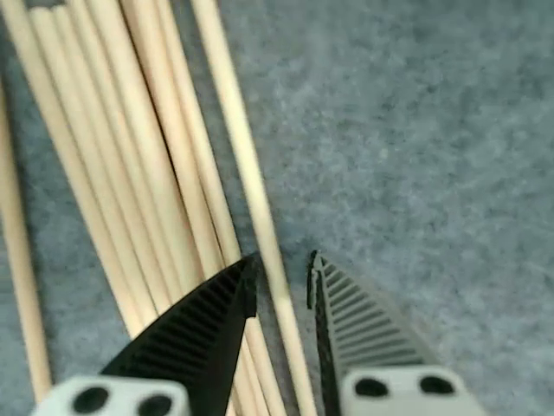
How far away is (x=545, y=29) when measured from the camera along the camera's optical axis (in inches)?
3.66

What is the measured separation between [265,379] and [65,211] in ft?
0.28

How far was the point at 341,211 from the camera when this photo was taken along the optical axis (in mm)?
112

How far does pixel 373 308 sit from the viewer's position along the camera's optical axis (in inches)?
3.77

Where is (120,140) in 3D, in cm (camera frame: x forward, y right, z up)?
(10.6, -4.2, 1.8)

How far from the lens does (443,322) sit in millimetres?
125

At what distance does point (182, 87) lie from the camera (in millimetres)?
100

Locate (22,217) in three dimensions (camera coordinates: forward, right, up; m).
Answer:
(0.118, -0.077, -0.003)

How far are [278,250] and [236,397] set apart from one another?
60mm

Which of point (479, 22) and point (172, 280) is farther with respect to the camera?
point (172, 280)

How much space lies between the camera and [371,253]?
0.384 ft

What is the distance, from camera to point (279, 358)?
0.438 ft

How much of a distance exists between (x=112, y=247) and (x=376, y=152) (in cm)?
8.3

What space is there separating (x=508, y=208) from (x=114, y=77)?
0.11 metres

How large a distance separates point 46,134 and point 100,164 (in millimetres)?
17

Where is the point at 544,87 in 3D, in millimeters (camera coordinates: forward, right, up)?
(98, 67, 30)

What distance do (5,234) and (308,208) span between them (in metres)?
0.09

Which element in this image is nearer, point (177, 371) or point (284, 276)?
point (177, 371)

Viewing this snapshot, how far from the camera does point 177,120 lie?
0.10 metres

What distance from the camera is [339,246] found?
11.7 centimetres
